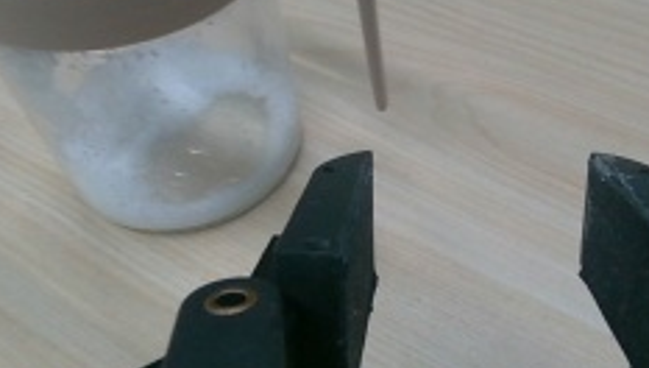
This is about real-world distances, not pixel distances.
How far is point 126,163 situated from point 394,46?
0.12m

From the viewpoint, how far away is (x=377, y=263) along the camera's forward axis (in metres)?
0.19

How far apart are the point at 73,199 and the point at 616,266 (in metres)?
0.19

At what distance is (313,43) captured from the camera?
0.858ft

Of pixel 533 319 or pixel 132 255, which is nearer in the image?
pixel 533 319

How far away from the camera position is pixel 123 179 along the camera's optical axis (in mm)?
187

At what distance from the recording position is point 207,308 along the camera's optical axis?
0.232 feet

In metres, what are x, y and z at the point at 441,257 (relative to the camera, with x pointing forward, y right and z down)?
(0.190, 0.037, 0.023)

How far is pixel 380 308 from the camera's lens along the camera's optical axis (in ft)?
0.59

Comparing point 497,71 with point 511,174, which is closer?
point 511,174

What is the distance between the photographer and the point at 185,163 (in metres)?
0.18

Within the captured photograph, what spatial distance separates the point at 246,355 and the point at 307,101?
0.18 m

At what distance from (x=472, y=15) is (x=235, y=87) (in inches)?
5.36

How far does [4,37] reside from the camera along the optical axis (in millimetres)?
153

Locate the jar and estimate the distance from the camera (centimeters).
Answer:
(137,37), 15.3 centimeters

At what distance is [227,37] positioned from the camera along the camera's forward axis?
165 mm

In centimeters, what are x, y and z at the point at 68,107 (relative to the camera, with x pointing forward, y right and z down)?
(16.8, -6.5, -2.0)

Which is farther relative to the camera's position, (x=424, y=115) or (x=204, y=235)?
(x=424, y=115)
